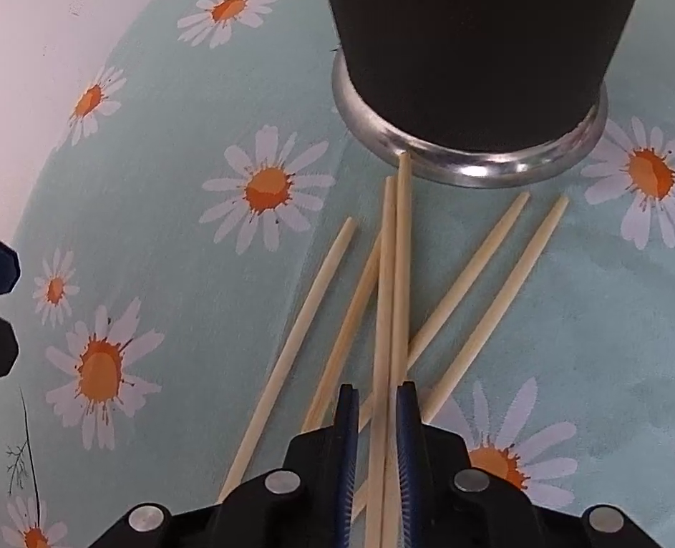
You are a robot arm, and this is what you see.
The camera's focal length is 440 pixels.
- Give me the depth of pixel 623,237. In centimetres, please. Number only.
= 13.6
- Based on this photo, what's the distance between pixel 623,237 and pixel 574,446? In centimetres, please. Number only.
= 7.7
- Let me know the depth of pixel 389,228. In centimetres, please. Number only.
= 15.3
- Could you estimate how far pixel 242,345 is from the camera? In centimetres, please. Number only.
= 15.5
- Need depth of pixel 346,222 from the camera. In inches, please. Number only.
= 6.2
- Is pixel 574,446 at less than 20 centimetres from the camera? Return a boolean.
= true
